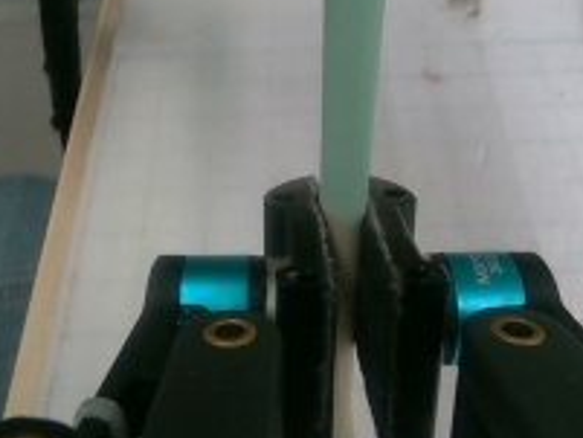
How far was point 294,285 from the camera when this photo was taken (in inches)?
3.18

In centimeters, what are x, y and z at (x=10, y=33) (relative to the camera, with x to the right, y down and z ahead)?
(-58.1, -38.3, 127.0)

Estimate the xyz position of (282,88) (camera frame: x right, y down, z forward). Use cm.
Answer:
(-0.4, -5.7, 27.5)

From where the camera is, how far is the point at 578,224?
0.758 feet

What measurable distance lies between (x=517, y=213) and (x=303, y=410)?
0.174 meters

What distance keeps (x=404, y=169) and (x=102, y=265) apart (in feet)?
0.393

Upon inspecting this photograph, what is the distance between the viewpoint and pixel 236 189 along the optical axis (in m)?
0.244

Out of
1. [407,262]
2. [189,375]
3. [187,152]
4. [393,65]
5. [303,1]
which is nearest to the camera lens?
[189,375]

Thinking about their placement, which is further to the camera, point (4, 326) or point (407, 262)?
point (4, 326)

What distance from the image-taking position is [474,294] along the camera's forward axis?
82 mm

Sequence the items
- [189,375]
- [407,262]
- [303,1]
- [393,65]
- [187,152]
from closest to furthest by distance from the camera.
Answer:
[189,375], [407,262], [187,152], [393,65], [303,1]

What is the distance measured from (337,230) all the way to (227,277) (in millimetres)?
24

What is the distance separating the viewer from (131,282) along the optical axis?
223 mm

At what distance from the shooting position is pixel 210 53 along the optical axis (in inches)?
11.42

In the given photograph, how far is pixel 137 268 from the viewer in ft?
0.741

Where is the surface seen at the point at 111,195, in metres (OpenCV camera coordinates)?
(-0.071, -0.009, 0.245)

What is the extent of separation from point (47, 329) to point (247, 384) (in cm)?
17.2

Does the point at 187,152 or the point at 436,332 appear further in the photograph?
the point at 187,152

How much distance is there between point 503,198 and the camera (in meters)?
0.239

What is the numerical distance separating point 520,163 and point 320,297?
189mm

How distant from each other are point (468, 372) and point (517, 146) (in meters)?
0.200

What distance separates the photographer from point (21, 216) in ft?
1.079

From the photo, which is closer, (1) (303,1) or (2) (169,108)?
(2) (169,108)
